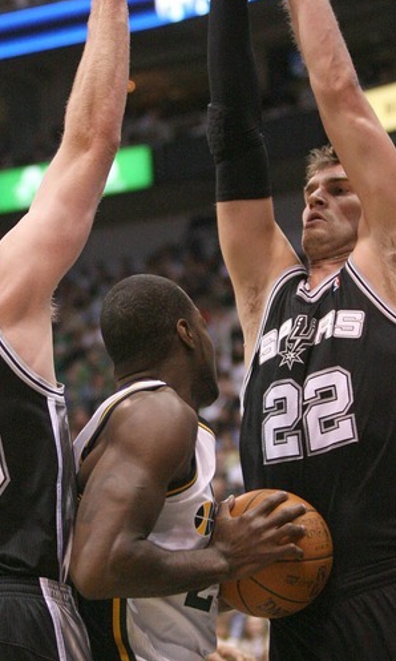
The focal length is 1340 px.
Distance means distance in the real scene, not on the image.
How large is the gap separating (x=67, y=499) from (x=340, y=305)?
3.91 feet

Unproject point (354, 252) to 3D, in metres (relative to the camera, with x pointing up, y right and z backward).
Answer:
(0.26, 0.51, -4.43)

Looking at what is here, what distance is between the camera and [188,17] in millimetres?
21678

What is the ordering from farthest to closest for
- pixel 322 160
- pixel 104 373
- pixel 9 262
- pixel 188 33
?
pixel 188 33
pixel 104 373
pixel 322 160
pixel 9 262

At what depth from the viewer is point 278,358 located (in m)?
4.49

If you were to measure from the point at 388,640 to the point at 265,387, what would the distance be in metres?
0.99

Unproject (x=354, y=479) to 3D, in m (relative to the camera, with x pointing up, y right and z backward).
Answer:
(-0.46, 0.48, -4.12)

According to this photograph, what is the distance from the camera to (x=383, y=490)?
4.07 metres

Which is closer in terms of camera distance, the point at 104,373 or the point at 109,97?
the point at 109,97

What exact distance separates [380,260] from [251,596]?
1145 mm

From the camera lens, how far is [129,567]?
11.4ft

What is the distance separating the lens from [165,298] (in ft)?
13.1

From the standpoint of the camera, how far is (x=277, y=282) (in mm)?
4757

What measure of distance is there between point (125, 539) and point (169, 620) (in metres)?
0.44

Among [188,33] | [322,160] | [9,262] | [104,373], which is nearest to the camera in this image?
[9,262]

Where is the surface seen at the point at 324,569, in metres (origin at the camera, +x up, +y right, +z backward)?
(-0.72, 0.38, -4.03)

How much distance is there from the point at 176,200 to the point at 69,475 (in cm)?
2031

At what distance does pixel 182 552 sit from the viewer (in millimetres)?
3681

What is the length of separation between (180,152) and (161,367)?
18.1 m

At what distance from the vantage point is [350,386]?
420cm

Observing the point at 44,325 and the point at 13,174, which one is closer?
the point at 44,325

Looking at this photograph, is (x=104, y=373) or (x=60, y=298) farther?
(x=60, y=298)

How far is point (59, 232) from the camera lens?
3.80 m
